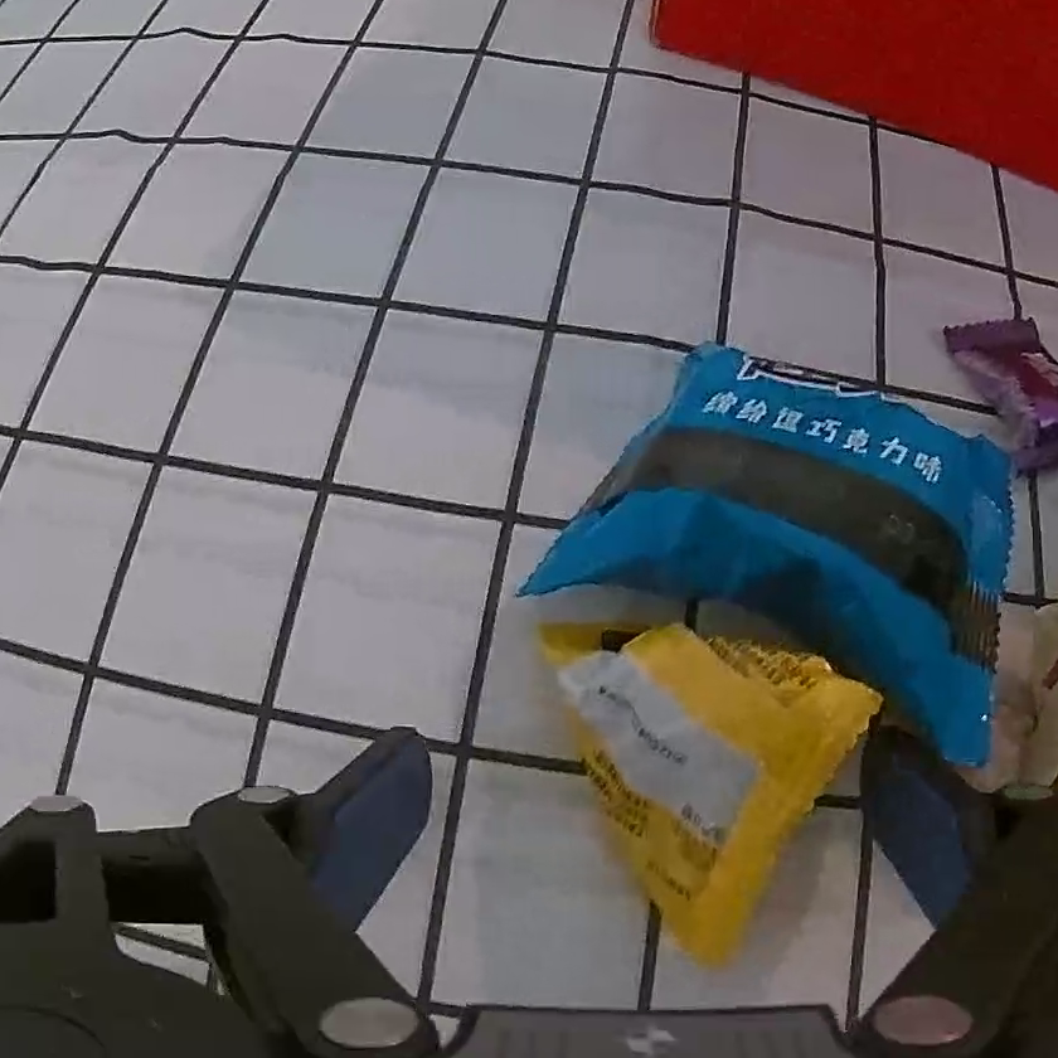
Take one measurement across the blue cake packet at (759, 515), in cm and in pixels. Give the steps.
Real span ≈ 7.1 cm
Endpoints: (618, 460), (997, 609)
Apparent span = sqrt((997 - 618)^2 + (609 - 460)^2) = 407 px
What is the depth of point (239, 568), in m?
0.17
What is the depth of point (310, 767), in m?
0.16
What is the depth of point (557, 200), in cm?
21.9
